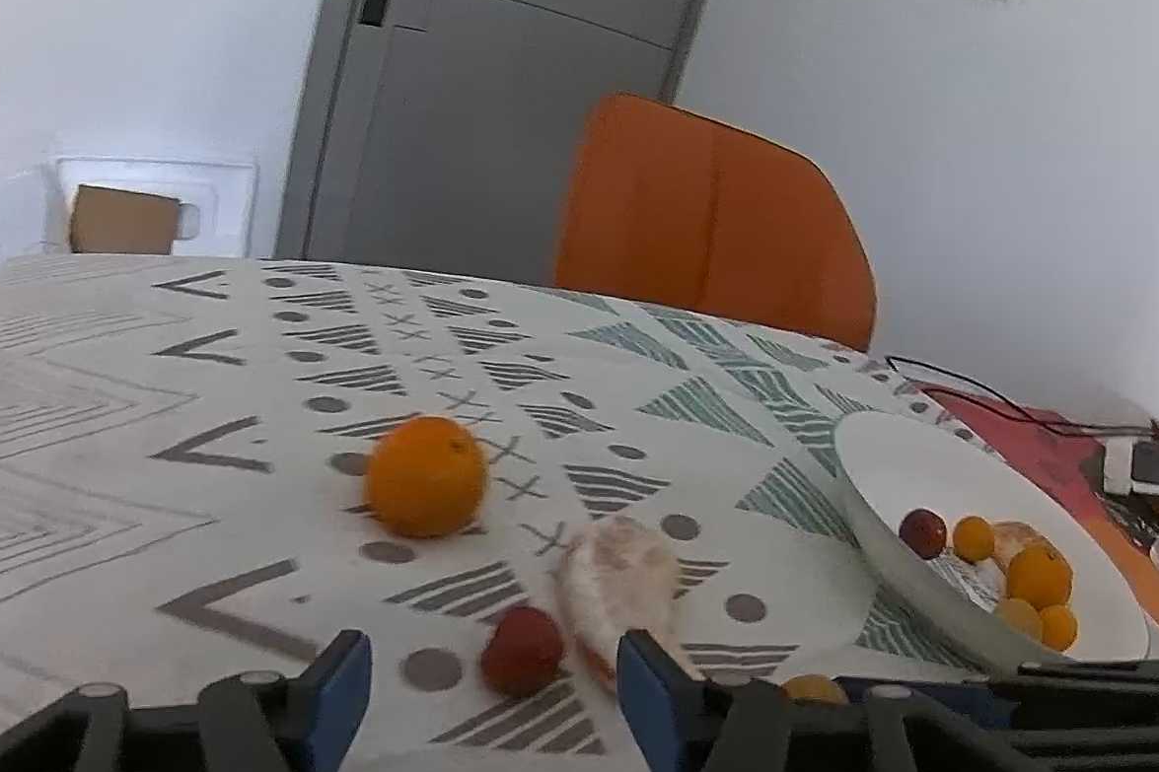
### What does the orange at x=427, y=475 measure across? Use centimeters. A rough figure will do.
4 cm

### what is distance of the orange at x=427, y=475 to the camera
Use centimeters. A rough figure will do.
23 cm

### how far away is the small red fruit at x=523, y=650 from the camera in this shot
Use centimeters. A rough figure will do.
19 cm

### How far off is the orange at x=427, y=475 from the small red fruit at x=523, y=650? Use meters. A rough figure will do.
0.07 m

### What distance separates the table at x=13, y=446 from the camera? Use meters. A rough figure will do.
0.23 m

